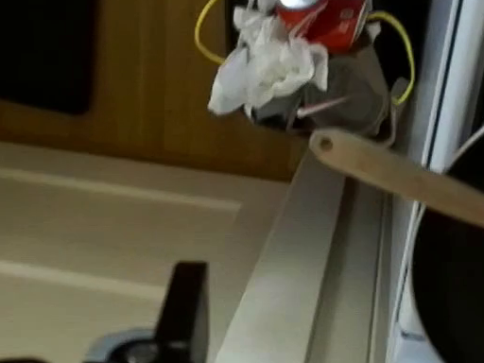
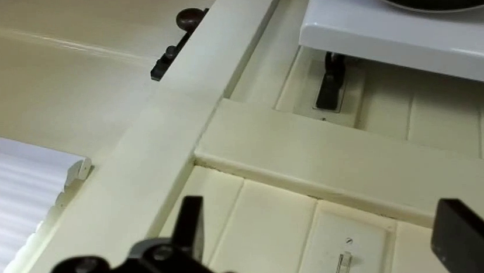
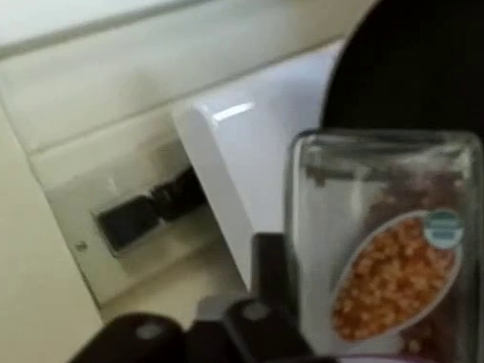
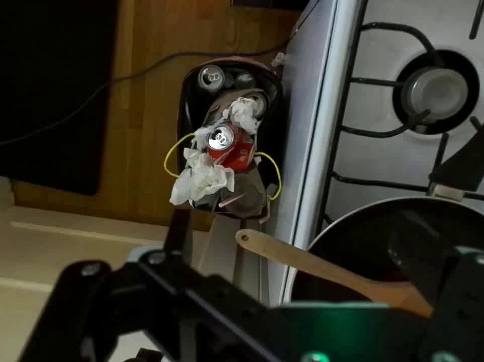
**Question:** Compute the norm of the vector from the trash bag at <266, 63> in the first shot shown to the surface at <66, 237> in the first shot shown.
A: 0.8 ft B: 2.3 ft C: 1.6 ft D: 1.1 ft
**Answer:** B

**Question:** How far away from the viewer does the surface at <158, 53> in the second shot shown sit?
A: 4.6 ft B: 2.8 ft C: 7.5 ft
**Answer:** B

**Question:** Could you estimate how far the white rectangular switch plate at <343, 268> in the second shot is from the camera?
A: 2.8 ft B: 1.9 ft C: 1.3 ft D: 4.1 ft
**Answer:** C

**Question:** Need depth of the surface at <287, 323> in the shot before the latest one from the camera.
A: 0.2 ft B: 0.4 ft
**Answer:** B

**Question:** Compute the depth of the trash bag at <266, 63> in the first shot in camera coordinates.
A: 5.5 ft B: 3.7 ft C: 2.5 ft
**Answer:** C

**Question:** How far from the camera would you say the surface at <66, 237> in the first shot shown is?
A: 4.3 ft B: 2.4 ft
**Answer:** A

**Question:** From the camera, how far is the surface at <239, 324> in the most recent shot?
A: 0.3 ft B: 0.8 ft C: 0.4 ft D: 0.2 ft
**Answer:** A

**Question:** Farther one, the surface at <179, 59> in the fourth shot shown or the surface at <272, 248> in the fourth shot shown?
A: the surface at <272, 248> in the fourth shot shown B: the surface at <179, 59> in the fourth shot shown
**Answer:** B

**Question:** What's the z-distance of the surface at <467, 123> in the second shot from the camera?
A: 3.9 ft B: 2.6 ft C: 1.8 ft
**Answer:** C

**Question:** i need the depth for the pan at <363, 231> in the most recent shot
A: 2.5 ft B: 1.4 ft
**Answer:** B

